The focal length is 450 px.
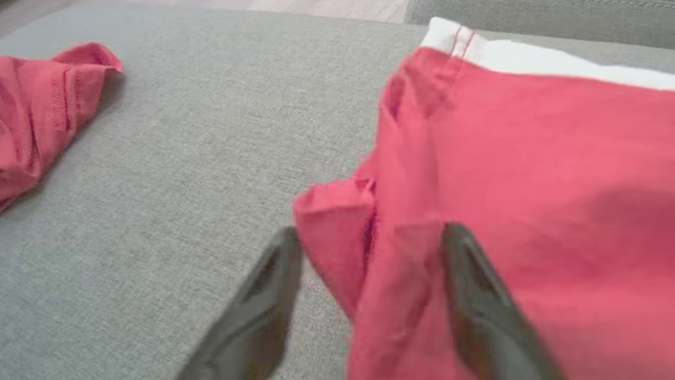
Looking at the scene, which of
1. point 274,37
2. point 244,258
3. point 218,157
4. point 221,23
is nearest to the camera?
point 244,258

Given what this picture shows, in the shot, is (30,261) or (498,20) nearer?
(30,261)

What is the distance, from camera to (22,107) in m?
0.267

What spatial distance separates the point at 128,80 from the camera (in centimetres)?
33.8

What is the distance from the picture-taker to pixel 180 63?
1.111ft

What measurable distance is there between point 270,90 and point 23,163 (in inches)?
5.57

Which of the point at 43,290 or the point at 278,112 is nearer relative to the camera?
the point at 43,290

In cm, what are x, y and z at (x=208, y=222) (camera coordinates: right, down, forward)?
(-6.1, 1.5, 21.7)

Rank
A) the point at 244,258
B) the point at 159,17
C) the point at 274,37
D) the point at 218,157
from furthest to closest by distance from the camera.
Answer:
the point at 159,17 > the point at 274,37 > the point at 218,157 > the point at 244,258

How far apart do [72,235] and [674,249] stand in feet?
0.847

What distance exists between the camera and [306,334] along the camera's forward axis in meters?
0.166

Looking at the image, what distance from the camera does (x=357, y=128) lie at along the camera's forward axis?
0.240 m

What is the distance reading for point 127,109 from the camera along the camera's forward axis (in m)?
0.307

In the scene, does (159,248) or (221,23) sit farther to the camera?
(221,23)

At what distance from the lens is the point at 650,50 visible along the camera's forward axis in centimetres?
25.2

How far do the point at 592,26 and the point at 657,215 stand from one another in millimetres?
316

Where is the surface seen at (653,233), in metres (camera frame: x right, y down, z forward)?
(0.099, 0.013, 0.134)

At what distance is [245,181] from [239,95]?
0.084 meters

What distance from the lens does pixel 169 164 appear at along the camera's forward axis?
9.99 inches

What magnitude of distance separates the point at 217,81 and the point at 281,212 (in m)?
0.141

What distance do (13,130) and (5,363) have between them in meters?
0.132

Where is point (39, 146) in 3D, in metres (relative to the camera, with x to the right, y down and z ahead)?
(-0.171, -0.025, 0.268)

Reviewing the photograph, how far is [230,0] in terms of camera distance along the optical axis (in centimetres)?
131.7
